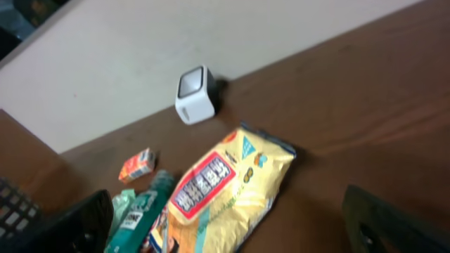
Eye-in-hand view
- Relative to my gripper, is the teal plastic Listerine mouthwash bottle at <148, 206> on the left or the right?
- Left for the teal plastic Listerine mouthwash bottle at <148, 206>.
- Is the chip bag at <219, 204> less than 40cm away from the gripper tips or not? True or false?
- true
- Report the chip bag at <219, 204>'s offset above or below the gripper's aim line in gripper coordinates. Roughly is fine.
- For the arm to point straight at the chip bag at <219, 204>, its up/down shift in gripper coordinates is 5in down.
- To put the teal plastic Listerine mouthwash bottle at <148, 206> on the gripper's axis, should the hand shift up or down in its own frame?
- In the gripper's own frame, the vertical direction toward the teal plastic Listerine mouthwash bottle at <148, 206> is down.
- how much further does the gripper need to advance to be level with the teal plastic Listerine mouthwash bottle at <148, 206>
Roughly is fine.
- Close to 7in.
